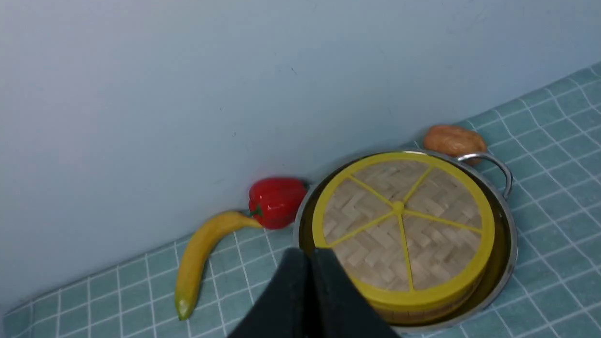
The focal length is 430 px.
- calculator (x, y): no calculator in this image
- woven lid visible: yes
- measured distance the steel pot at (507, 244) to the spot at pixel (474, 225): 54 millimetres
